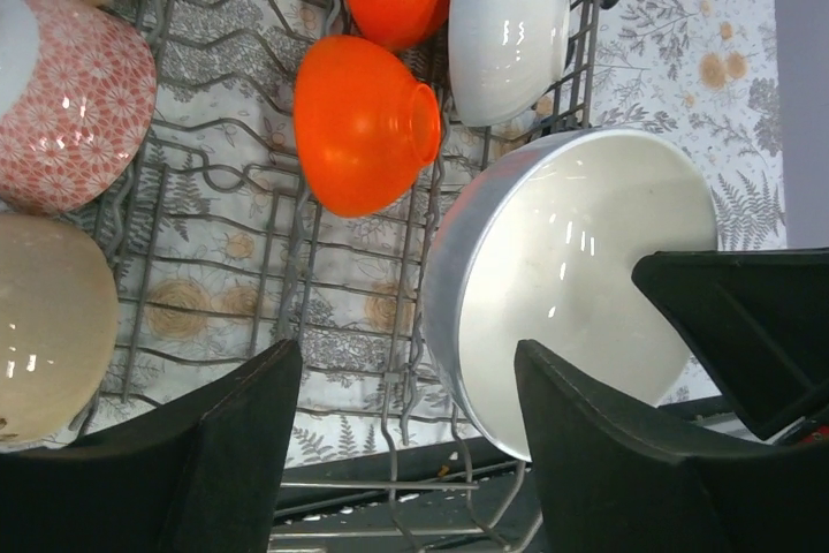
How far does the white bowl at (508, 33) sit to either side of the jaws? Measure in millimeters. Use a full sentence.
Taken left-right from the claw, the white bowl at (508, 33) is located 57mm to the right.

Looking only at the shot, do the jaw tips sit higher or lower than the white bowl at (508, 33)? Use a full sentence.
The jaw tips are lower in the shot.

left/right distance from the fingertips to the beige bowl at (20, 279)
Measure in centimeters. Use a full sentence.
Measured sideways from the fingers, the position of the beige bowl at (20, 279) is 17.2cm to the left.

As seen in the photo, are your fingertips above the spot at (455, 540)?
Yes.

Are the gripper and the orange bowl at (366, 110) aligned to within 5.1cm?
Yes

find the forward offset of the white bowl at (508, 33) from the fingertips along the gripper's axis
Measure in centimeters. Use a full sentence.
In the gripper's forward direction, the gap from the tips to the white bowl at (508, 33) measures 22.9cm.

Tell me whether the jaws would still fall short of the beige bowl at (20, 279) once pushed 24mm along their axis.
Yes

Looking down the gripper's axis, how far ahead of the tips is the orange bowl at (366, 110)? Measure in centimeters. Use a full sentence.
The orange bowl at (366, 110) lies ahead of the gripper tips, along the gripper axis, by 16.6cm.

